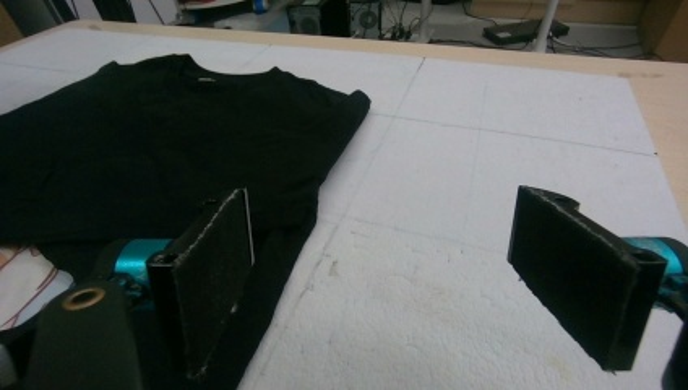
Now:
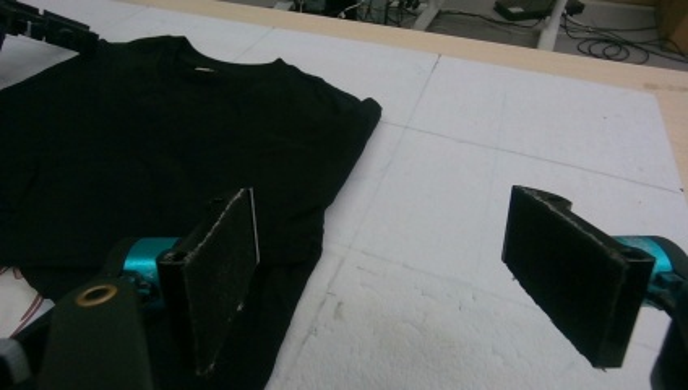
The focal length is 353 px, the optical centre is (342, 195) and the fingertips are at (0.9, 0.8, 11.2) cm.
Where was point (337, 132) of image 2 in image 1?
[329, 121]
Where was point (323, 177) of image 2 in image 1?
[317, 158]
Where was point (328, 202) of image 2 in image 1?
[322, 179]
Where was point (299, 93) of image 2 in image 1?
[294, 93]
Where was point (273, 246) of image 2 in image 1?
[269, 210]
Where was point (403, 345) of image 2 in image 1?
[395, 294]
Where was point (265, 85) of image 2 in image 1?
[262, 89]
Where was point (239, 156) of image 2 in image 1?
[239, 147]
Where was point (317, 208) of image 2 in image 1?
[310, 181]
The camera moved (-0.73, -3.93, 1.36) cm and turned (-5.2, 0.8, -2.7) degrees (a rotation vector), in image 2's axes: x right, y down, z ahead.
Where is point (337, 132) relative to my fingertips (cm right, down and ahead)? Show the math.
Match in image 1: (329, 121)
Lens distortion: small
Without the rotation = (329, 121) rotated by (5.2, -0.8, 2.7) degrees = (328, 86)
Parallax in y = 86 − 132 = -46 px
Pixels from centre = 86 − 195 = -109 px
Depth = (focal length × move down − pixels from centre × move ahead) ÷ parallax = (353 × (-3.93) − (-109) × 1.36) ÷ (-46) = (-1387.29 − (-148.24)) ÷ (-46) = -1239.05 ÷ (-46) = 26.9 cm
Right of the camera = (x − centre x) × depth ÷ focal length = (337 − 342) × 26.9 ÷ 353 = -0.4 cm
Down from the camera = (y − centre y) × depth ÷ focal length = (132 − 195) × 26.9 ÷ 353 = -4.8 cm
From the fingertips = (right, down, depth) − fingertips = (-0.4, -4.8, 26.9) − (0.9, 0.8, 11.2) = (-1.3, -5.6, 15.7) cm
Between the fingers? no
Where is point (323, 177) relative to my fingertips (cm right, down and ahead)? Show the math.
Match in image 1: (317, 158)
Lens distortion: small
Without the rotation = (317, 158) rotated by (5.2, -0.8, 2.7) degrees = (314, 124)
Parallax in y = 124 − 177 = -53 px
Pixels from centre = 124 − 195 = -71 px
Depth = (focal length × move down − pixels from centre × move ahead) ÷ parallax = (353 × (-3.93) − (-71) × 1.36) ÷ (-53) = (-1387.29 − (-96.56)) ÷ (-53) = -1290.73 ÷ (-53) = 24.4 cm
Right of the camera = (x − centre x) × depth ÷ focal length = (323 − 342) × 24.4 ÷ 353 = -1.3 cm
Down from the camera = (y − centre y) × depth ÷ focal length = (177 − 195) × 24.4 ÷ 353 = -1.2 cm
From the fingertips = (right, down, depth) − fingertips = (-1.3, -1.2, 24.4) − (0.9, 0.8, 11.2) = (-2.2, -2.0, 13.2) cm
Between the fingers? no
